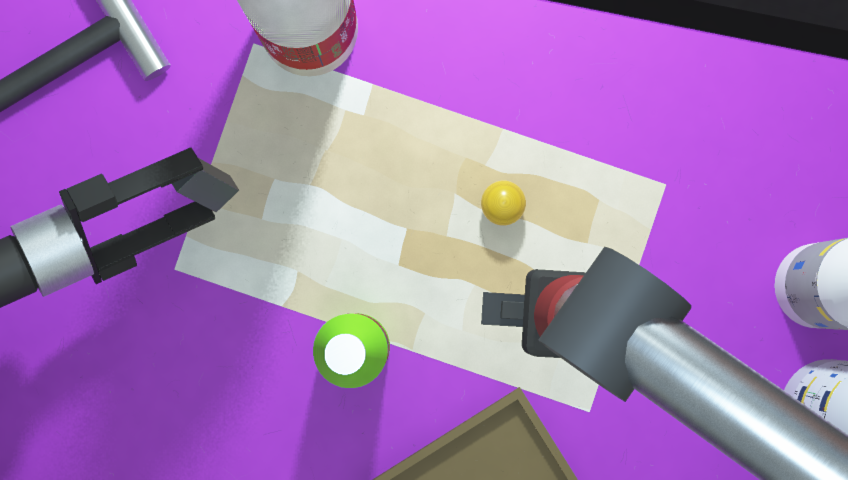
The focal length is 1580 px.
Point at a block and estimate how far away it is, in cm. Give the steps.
Location: (207, 187)
Endpoints: (197, 202), (215, 168)
Apparent size = √((215 − 197)² + (202 − 168)²) = 38 px
Actual size ≈ 3.3 cm
Depth = focal length × actual size / apparent size = 1580 × 3.3 / 38 = 137.2 cm
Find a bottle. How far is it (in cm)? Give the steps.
Location: (351, 350)
Endpoints: (313, 350), (389, 350)
Apparent size = 389 − 313 = 76 px
Actual size ≈ 6.1 cm
Depth = focal length × actual size / apparent size = 1580 × 6.1 / 76 = 126.8 cm
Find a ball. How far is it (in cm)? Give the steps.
Location: (503, 203)
Endpoints: (481, 203), (525, 203)
Apparent size = 525 − 481 = 44 px
Actual size ≈ 3.9 cm
Depth = focal length × actual size / apparent size = 1580 × 3.9 / 44 = 140.0 cm
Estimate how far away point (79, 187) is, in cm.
126.7
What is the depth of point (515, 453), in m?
1.401
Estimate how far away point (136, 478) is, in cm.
140.2
